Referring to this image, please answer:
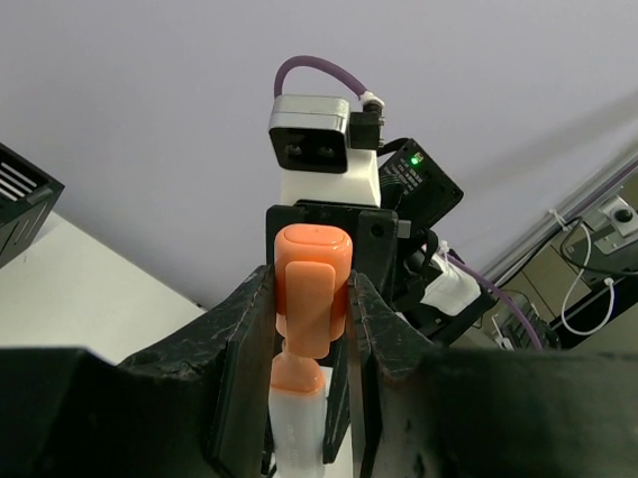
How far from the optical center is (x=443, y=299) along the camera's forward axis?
0.53 m

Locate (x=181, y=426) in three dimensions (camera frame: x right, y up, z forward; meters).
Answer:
(-0.017, -0.023, 0.055)

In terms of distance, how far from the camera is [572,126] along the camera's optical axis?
68.8cm

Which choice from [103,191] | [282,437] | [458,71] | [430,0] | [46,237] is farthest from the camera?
[103,191]

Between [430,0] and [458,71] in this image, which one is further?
[458,71]

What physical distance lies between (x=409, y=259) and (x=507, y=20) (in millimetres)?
471

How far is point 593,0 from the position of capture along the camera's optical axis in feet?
2.00

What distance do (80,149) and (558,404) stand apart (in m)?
0.85

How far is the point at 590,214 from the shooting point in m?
0.72

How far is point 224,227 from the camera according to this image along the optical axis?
80.2cm

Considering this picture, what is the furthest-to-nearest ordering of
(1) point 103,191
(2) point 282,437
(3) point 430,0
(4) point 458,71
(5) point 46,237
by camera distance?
(1) point 103,191 > (5) point 46,237 > (4) point 458,71 > (3) point 430,0 > (2) point 282,437

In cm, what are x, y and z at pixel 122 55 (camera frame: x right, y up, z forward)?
(-30.4, 28.5, 68.0)

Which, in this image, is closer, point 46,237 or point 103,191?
point 46,237

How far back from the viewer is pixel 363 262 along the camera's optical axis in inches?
9.25

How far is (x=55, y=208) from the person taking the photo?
79.4 cm

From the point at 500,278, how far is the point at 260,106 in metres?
0.52

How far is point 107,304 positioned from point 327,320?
0.65 metres

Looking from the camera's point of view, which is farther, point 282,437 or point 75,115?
point 75,115

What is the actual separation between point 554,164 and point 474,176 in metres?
0.13

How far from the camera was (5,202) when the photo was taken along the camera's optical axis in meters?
0.53

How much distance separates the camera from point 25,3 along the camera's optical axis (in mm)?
654

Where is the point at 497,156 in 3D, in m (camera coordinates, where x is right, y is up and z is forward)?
(0.294, 0.136, 0.717)

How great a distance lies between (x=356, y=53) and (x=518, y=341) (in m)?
0.54
